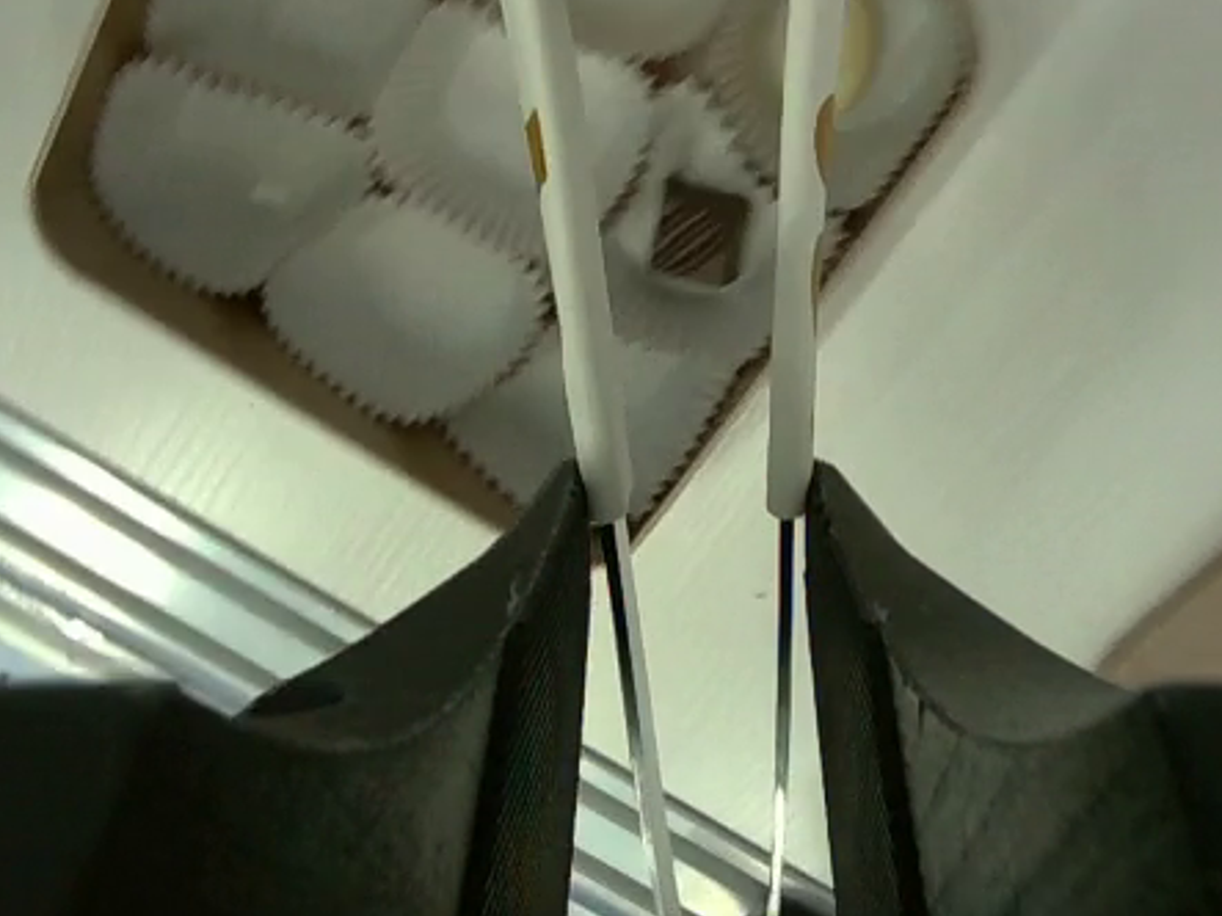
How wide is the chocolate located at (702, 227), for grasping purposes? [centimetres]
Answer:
2.5
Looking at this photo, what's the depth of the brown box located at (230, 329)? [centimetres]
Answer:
30.0
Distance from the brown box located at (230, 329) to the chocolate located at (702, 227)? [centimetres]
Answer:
13.5
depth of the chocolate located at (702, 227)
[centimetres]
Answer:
30.0
